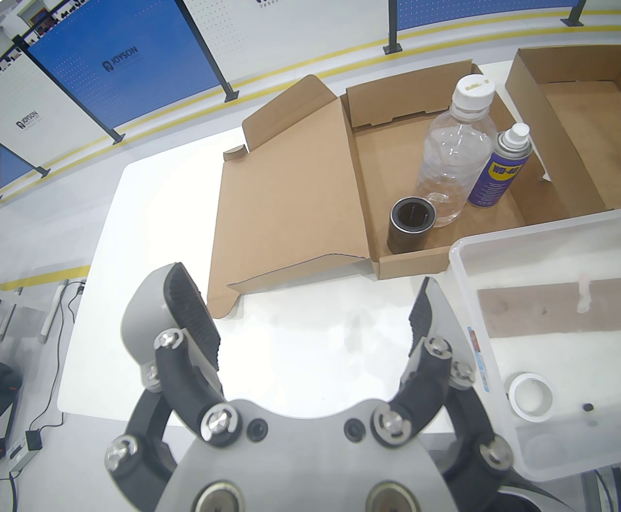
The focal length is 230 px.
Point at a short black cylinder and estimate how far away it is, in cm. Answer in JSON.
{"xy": [413, 216], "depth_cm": 28.4}
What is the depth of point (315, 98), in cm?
39.2
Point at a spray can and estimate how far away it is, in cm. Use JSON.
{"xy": [512, 150], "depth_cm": 23.3}
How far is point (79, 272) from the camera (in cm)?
180.5
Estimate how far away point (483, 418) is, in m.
0.069
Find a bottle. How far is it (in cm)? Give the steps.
Pixel: (460, 137)
Edge pixels: (428, 200), (492, 81)
Size in the image = sqrt((492 - 428)^2 + (200 - 81)^2) = 135 px
Real size: about 12.5 cm
Distance = focal length * real size / size in the image = 230 * 12.5 / 135 = 21.3 cm
